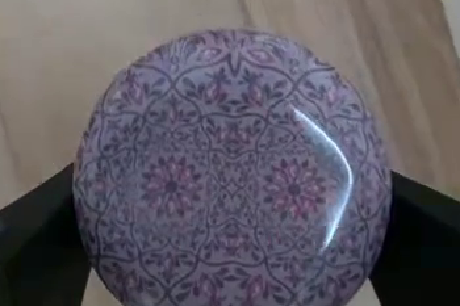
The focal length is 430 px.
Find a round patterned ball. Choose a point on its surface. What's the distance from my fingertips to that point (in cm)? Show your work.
Where the fingertips would meet: pixel (227, 179), depth ≈ 10.9 cm
Round patterned ball: pixel (231, 181), depth ≈ 7.4 cm
Forward = object depth - fingertip depth = 7.4 - 10.9 = -3.5 cm
Right of the fingertips ≈ -0.3 cm
Down from the fingertips ≈ -0.5 cm
Distance = √(forward² + right² + down²) = √((-3.5)² + (-0.3)² + (-0.5)²) = 3.5 cm
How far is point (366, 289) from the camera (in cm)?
11.7
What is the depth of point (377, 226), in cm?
7.6
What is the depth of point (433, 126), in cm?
11.8
